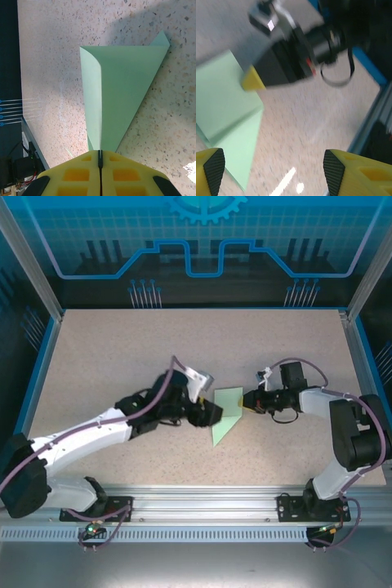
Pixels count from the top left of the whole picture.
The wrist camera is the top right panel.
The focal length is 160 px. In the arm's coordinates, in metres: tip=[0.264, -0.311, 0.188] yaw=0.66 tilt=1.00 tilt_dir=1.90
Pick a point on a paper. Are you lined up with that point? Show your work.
Paper: at (216, 99)
Going straight down, the gripper lands at: (221, 167)
Gap right in the picture ~ -0.028 m
Gap up in the picture ~ 0.088 m
Picture right, in the arm's axes = (cos(yaw), sin(yaw)) = (cos(0.66), sin(0.66)) = (0.790, 0.613)
Picture up, in the arm's axes = (-sin(yaw), cos(yaw)) = (-0.613, 0.790)
Move = gap right * picture right + gap up * picture up = -0.028 * (0.790, 0.613) + 0.088 * (-0.613, 0.790) = (-0.076, 0.052) m
Goal = tip + move = (0.264, -0.311) + (-0.076, 0.052) = (0.188, -0.259) m
Distance to move = sqrt((-0.076)**2 + 0.052**2) = 0.092 m
Lined up (within 0.02 m)? 0.092 >= 0.02, so no
